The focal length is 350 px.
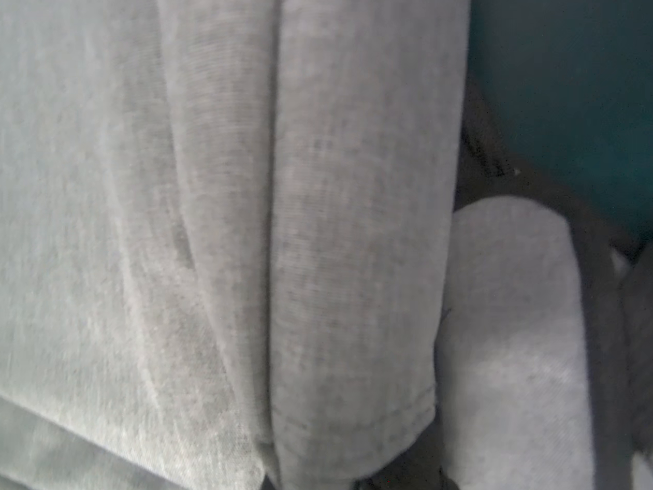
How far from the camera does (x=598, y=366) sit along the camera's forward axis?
11.3 centimetres

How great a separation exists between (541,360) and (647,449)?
36mm

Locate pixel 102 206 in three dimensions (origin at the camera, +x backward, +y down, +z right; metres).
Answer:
(-0.119, -0.013, -0.082)

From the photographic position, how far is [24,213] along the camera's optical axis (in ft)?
0.490

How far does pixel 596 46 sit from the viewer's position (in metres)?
0.147

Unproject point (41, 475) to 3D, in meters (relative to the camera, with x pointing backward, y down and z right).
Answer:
(-0.160, 0.112, -0.148)

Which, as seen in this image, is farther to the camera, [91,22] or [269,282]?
[91,22]

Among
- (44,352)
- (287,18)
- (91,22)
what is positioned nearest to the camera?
(287,18)

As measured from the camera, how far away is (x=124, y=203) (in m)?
0.107

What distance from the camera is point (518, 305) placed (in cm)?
11.7

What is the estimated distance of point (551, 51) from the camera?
152mm

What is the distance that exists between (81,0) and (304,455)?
0.505 feet

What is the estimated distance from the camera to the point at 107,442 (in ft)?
0.397

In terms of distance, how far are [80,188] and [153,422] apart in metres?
0.087

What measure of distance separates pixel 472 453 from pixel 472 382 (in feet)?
0.073

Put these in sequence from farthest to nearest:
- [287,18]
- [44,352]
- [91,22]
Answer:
[44,352] > [91,22] > [287,18]

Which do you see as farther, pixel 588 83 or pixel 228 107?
pixel 588 83

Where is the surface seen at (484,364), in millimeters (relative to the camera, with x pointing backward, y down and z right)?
(-119, 37, 51)

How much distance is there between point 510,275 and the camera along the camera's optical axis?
118 mm

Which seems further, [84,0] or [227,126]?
[84,0]

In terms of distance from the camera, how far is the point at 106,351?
0.395 ft

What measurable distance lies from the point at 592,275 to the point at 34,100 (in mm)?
222

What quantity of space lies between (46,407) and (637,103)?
26.3 cm
